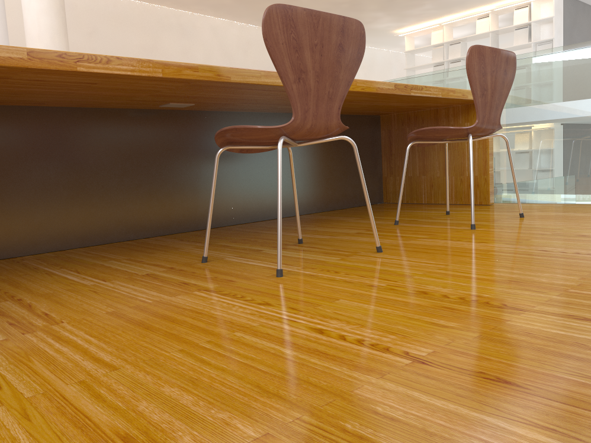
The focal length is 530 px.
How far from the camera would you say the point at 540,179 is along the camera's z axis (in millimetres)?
2777

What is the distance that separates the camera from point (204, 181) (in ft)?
8.15

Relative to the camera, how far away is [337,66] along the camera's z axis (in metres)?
1.48

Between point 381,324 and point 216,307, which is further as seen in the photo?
point 216,307

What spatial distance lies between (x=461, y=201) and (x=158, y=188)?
5.53ft

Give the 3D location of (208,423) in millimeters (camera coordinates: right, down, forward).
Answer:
(-99, 230, 598)

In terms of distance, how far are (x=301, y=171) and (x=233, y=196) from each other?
18.9 inches

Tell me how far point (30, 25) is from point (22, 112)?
14.2ft

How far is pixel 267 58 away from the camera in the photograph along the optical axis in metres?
9.76

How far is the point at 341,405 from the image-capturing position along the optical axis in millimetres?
623

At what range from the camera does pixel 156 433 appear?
58 centimetres

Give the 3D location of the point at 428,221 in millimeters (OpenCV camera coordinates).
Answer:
(584, 1, 2308)

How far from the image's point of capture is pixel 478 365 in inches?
28.2

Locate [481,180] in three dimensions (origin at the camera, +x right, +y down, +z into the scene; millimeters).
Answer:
(1017, -222, 2882)

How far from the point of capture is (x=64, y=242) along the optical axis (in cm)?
207

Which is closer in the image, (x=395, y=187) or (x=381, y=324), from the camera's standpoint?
(x=381, y=324)

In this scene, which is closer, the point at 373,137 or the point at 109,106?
the point at 109,106

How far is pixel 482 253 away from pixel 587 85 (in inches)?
62.1

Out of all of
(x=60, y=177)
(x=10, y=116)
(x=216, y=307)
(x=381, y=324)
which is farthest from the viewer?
(x=60, y=177)

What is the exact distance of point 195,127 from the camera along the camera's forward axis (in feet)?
8.00

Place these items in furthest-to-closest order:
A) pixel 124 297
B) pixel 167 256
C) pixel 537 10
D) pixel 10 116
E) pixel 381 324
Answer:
pixel 537 10 → pixel 10 116 → pixel 167 256 → pixel 124 297 → pixel 381 324

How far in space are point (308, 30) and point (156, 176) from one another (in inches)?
46.4

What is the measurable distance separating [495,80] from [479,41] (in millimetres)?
10841
